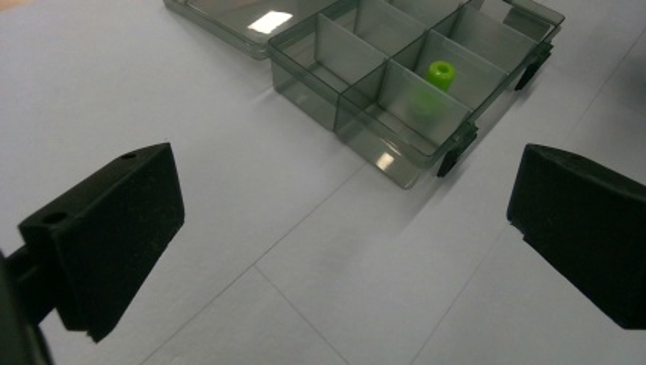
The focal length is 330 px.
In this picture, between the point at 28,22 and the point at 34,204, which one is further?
the point at 28,22

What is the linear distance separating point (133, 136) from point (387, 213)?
6.83 inches

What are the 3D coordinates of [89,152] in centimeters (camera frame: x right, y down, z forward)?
(-14.9, -1.9, 20.8)

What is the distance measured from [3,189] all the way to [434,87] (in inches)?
10.33

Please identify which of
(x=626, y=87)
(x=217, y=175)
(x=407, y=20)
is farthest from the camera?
(x=626, y=87)

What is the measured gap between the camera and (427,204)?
21.0 cm

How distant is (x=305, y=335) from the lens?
16.6 centimetres

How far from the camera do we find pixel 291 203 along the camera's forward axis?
7.99 inches

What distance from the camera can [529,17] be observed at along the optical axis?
0.885 feet

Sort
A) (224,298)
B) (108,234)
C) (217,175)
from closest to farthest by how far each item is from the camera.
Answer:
(108,234)
(224,298)
(217,175)

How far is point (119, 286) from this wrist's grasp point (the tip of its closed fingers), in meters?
0.07

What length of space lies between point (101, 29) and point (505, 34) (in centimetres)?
31.8

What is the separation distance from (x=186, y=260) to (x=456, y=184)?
0.567ft

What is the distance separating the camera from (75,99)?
9.02 inches

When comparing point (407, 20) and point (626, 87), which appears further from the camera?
point (626, 87)

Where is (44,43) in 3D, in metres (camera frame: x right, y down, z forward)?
(-0.215, -0.108, 0.254)

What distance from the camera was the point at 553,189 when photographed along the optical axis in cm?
7.6

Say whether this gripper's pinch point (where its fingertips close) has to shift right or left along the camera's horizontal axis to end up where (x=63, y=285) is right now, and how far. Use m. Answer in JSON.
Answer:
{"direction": "left", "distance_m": 0.049}

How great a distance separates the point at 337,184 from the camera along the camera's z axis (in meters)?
0.21

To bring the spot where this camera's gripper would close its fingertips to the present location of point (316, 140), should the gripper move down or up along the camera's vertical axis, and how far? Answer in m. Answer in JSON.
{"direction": "up", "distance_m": 0.024}

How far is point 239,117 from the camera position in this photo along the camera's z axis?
234 millimetres

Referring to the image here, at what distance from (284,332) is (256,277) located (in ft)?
0.10

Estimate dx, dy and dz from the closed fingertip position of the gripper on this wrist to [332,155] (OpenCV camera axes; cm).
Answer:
(0.2, -1.3, 11.6)

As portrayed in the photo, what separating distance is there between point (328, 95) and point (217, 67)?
10.9cm

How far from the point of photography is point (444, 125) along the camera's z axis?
0.709ft

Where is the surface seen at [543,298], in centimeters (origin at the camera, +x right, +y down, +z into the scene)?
(12.4, 6.6, 18.5)
